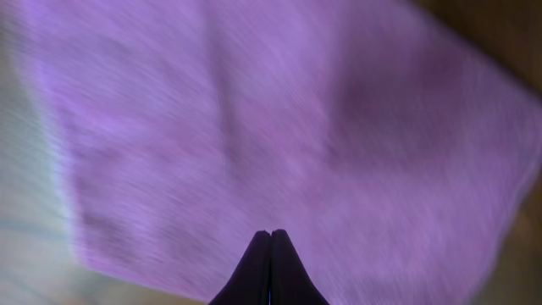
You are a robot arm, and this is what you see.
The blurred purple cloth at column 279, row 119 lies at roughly 16 centimetres from the camera.
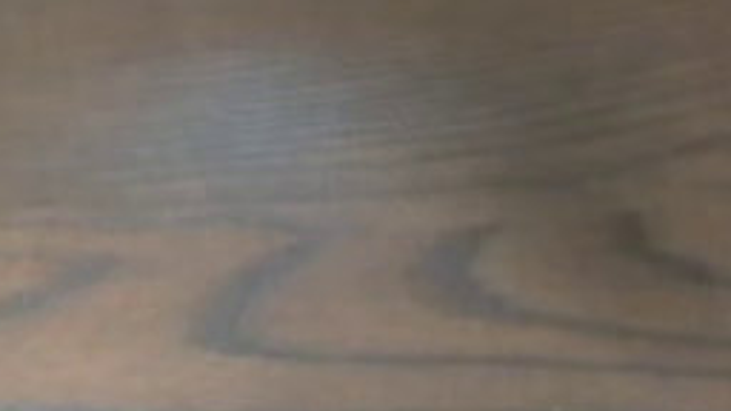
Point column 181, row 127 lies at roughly 40 centimetres from the camera.
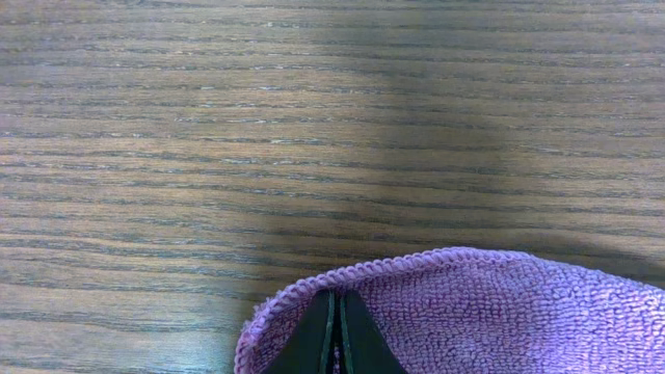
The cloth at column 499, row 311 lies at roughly 10 centimetres from the camera.
